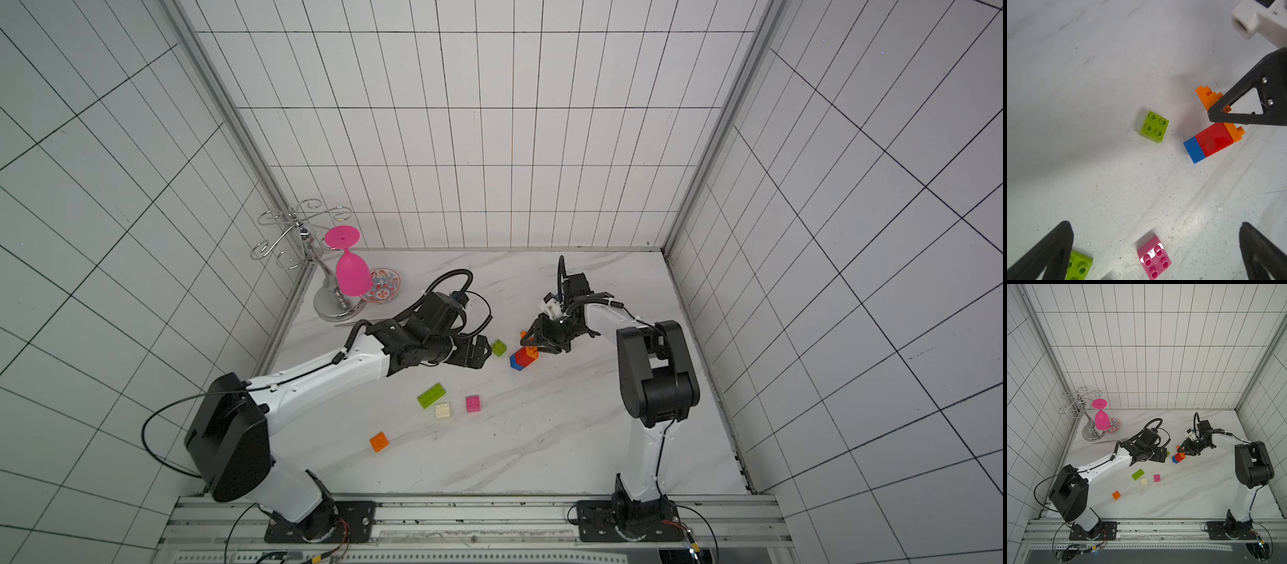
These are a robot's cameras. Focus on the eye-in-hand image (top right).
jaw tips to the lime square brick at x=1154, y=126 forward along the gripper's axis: 13 centimeters
